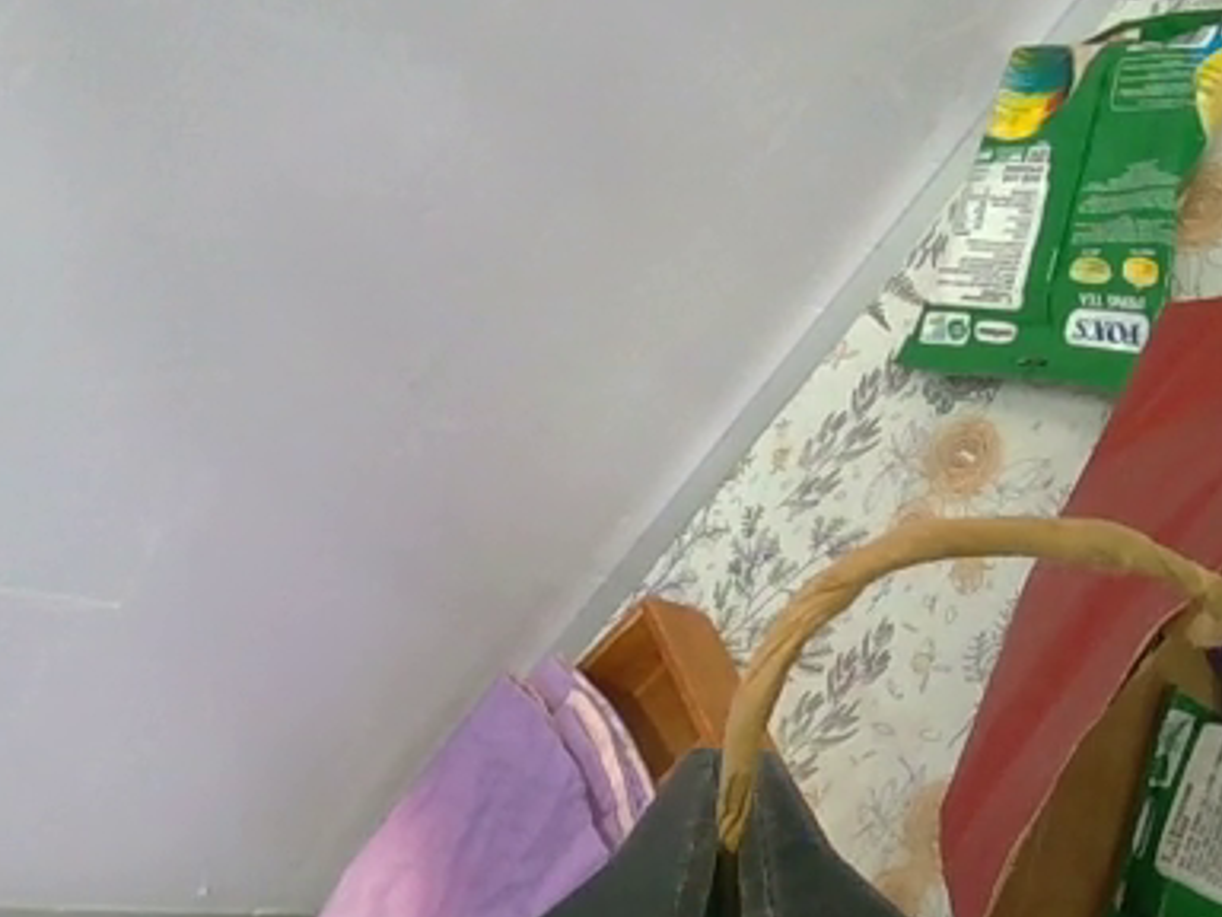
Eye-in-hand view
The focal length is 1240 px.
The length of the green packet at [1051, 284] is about 6.4 in.
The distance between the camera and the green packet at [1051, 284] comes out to 21.2 in.
